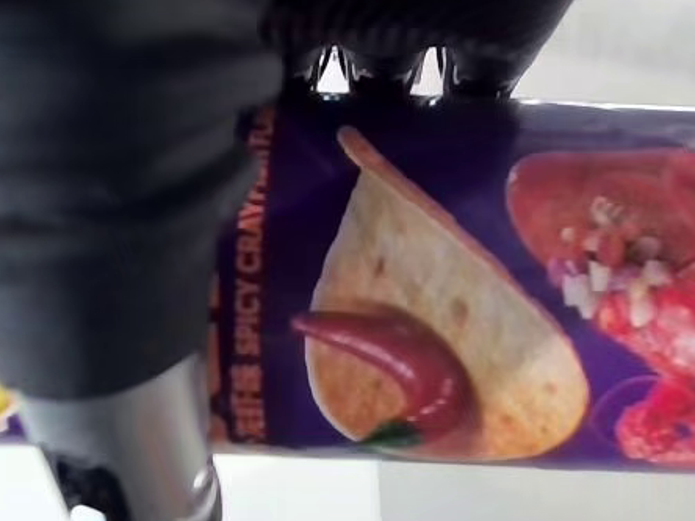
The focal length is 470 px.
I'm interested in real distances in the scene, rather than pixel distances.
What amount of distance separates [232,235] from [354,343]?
2.7 cm

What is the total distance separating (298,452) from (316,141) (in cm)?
5.6

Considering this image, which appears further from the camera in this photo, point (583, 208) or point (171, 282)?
point (583, 208)

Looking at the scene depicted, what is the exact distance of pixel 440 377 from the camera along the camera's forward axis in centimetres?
8.2

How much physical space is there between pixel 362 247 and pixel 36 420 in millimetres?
53

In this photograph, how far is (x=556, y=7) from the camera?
0.226 ft

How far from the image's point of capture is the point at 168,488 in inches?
2.61

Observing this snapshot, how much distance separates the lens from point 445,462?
9.1 cm

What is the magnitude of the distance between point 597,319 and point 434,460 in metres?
0.038

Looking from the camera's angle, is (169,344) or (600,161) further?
(600,161)

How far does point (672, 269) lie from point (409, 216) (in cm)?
4.3

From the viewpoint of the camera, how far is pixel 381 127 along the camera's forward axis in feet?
0.271

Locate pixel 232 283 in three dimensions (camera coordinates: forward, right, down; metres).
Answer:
(0.076, -0.019, 0.004)

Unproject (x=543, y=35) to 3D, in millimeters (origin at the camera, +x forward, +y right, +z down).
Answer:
(76, 29, -34)

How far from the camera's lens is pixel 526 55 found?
82 millimetres

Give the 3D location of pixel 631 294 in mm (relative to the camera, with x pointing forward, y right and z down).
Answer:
(82, 45, 6)

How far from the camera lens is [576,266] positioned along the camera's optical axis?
0.081 meters

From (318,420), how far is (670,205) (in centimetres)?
6.8

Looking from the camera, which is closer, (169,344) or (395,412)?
(169,344)

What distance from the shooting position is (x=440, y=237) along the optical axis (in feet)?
0.264

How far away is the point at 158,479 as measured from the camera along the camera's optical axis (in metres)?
0.065
